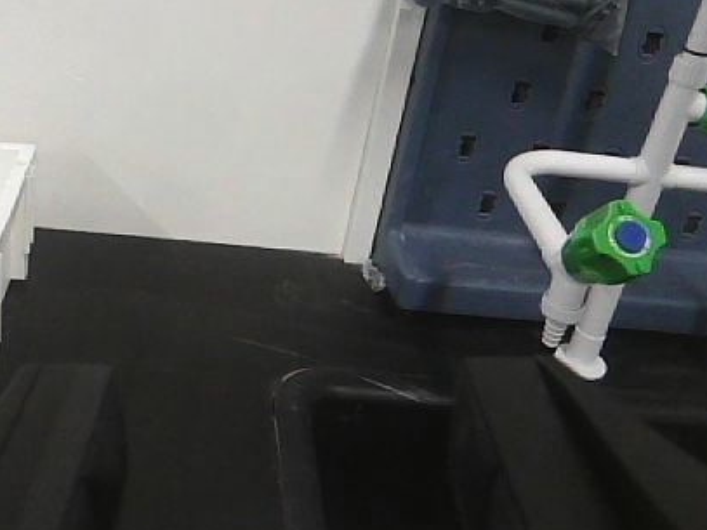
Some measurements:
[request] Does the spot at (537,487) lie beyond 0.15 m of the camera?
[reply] No.
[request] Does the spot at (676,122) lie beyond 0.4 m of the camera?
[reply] Yes.
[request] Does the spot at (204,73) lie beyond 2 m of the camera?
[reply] No.
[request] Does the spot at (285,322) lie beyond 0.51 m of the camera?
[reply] Yes.
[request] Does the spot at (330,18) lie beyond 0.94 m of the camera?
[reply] No.
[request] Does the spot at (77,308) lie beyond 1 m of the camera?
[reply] No.
